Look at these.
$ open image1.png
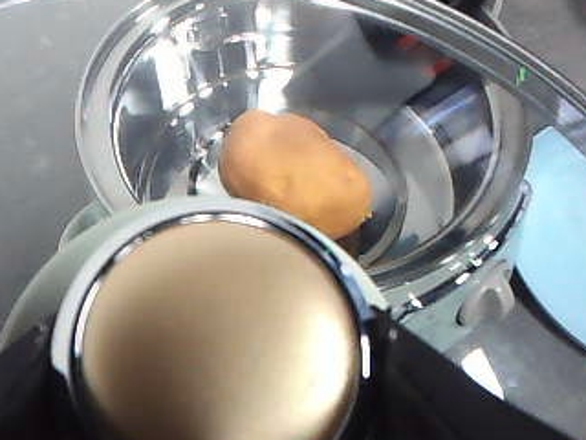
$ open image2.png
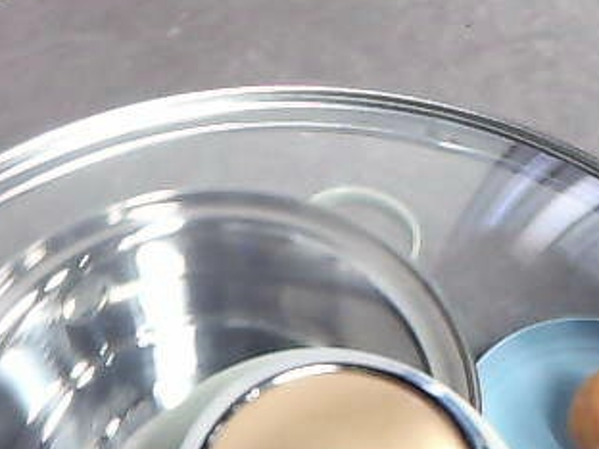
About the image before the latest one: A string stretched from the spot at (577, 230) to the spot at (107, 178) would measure 12.1 inches.
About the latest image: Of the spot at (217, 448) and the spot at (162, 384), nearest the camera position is the spot at (217, 448).
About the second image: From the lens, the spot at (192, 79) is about 28.6 inches away.
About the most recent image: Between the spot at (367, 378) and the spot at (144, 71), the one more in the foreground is the spot at (367, 378).
